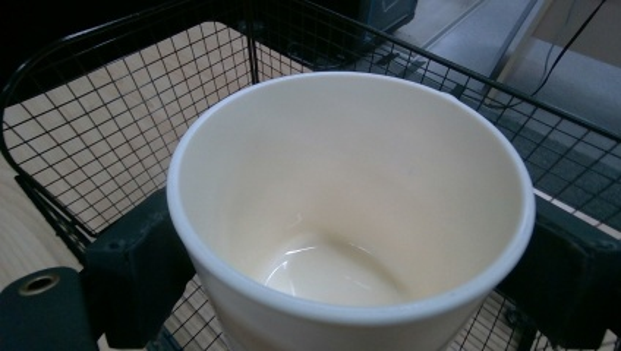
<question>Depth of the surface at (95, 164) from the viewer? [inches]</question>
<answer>13.1</answer>
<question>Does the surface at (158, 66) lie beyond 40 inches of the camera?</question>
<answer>No.</answer>
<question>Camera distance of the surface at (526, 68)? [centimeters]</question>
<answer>150.3</answer>
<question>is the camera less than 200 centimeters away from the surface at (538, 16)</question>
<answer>Yes.</answer>
